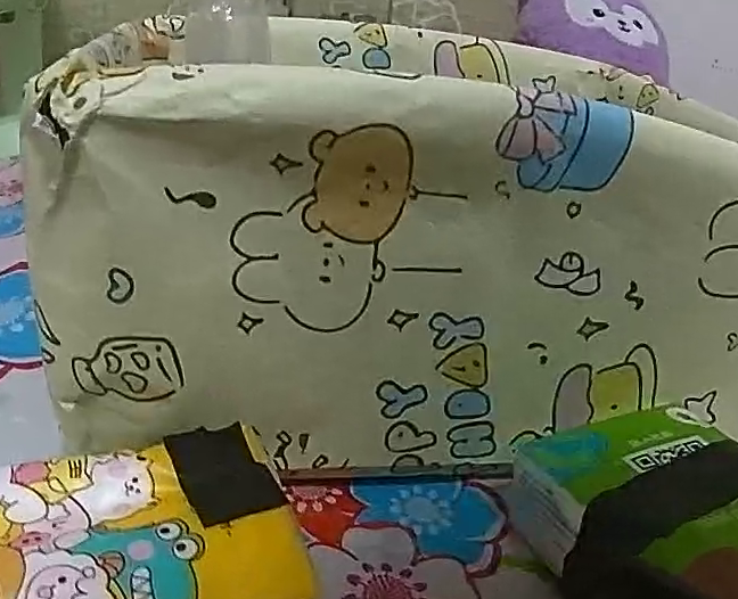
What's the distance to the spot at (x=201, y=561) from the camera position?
About 0.110m.

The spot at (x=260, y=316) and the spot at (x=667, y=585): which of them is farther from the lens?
The spot at (x=260, y=316), by depth.

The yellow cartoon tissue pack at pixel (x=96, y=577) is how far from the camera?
0.104m from the camera.

